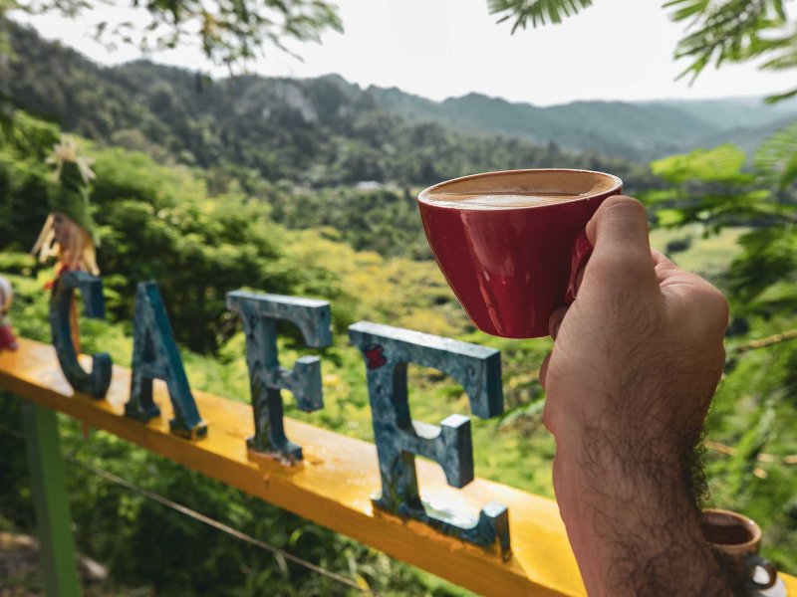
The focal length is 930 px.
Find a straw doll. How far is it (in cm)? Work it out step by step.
Position in the image: (69, 221)
Edges: (67, 137), (77, 350)
Span in the image = sqrt((77 - 67)^2 + (350 - 137)^2) = 213 px
Actual span: about 32.1 cm
Distance = focal length * actual span / span in the image = 930 * 32.1 / 213 = 140.2 cm
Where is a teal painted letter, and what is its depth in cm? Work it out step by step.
Position in the image: (158, 367)
Edges: (138, 284), (178, 435)
Span in the image = sqrt((178 - 138)^2 + (435 - 284)^2) = 156 px
Actual span: about 20.5 cm
Distance = focal length * actual span / span in the image = 930 * 20.5 / 156 = 122.2 cm
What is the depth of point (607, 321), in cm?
63.1
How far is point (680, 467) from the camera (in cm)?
63.2
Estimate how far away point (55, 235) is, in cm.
141.5
